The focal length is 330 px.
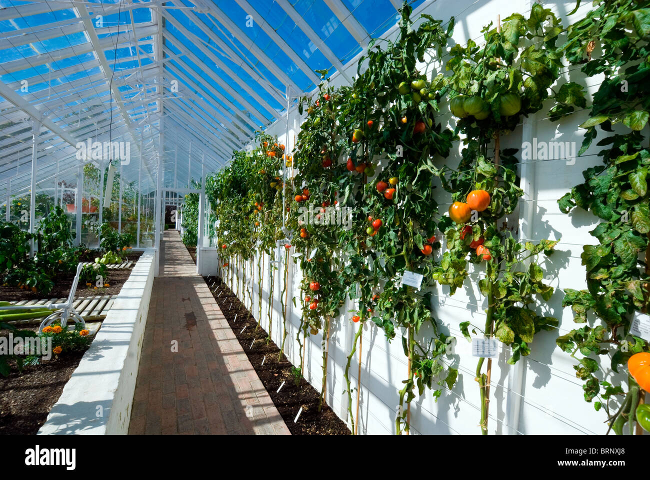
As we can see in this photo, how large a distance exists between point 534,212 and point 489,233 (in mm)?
181

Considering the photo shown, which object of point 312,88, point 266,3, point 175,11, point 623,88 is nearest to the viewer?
point 623,88

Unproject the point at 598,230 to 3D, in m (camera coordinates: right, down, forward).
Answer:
(0.86, -0.03, 1.04)

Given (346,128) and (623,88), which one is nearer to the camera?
(623,88)

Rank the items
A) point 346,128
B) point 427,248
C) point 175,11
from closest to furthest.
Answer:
1. point 427,248
2. point 346,128
3. point 175,11

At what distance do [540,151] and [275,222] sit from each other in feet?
10.3

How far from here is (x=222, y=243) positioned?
274 inches

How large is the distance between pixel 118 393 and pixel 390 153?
2010mm

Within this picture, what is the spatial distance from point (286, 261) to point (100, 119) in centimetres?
617

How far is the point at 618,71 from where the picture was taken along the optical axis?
3.42 feet

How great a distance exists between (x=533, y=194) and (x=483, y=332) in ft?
2.07

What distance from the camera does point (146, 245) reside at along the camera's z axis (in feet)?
32.2

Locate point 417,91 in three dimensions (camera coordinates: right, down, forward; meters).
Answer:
(0.49, -0.80, 1.78)

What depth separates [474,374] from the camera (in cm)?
154

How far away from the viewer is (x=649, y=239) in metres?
0.96

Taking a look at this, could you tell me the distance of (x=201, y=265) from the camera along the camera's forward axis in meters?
8.87

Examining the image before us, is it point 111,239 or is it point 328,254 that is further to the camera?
point 111,239

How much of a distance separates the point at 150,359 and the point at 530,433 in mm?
3656

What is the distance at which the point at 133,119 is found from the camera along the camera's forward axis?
843 centimetres

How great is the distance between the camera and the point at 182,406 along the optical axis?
2.81m

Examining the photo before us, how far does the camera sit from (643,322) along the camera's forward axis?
3.02 feet

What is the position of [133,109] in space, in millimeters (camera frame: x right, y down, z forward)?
(-4454, -3045, 7707)

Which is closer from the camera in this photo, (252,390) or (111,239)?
(252,390)
